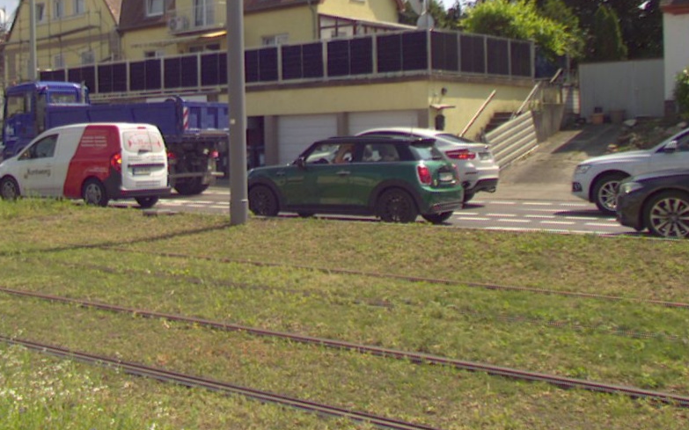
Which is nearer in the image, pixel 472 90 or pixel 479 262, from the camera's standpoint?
pixel 479 262

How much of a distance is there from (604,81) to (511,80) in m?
2.90

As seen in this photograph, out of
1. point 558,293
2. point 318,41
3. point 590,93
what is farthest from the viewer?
point 318,41

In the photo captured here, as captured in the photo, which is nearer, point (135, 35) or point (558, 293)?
point (558, 293)

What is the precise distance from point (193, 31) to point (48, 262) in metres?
27.3

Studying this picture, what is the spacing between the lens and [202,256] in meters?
11.8

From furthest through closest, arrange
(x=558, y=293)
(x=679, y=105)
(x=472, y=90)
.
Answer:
(x=472, y=90), (x=679, y=105), (x=558, y=293)

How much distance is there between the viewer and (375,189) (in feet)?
46.3

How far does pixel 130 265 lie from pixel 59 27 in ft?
115

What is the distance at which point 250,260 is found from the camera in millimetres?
11421

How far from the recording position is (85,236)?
13.7 metres

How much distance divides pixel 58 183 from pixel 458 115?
13825 millimetres

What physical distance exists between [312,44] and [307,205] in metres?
20.5

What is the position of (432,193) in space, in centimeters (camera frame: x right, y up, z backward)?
(129, 34, -1403)

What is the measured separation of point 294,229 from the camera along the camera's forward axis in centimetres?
1345

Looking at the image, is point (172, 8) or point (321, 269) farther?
point (172, 8)

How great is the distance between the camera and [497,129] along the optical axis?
29.3m

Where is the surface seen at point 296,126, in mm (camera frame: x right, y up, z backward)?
(-1599, 2852, -29224)

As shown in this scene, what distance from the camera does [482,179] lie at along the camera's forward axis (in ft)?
62.4

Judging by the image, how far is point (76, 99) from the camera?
1020 inches

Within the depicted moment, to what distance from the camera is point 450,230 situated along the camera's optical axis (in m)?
12.7

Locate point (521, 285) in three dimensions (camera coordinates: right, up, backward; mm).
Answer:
(1767, -691, -9789)

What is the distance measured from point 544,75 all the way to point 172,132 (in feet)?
60.7
